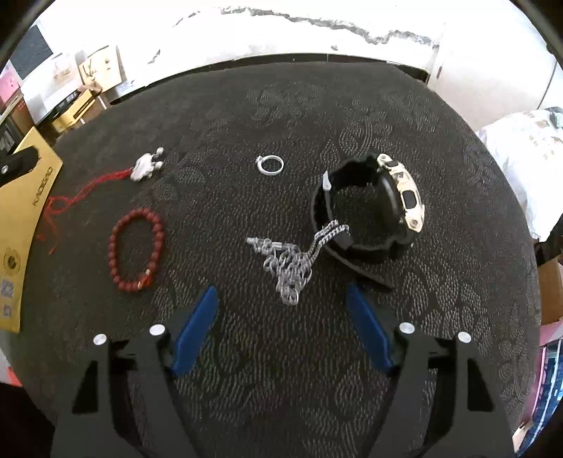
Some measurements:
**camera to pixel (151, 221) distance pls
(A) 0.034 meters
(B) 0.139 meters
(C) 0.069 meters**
B

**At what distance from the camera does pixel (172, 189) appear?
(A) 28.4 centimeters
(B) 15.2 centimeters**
B

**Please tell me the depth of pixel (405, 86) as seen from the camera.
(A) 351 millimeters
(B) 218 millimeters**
B

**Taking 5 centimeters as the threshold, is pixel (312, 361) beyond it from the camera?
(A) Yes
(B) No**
A

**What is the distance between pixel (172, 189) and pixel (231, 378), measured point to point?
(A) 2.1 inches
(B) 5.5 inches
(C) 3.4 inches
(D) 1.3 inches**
B

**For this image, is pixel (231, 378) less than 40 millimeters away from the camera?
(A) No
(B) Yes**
A

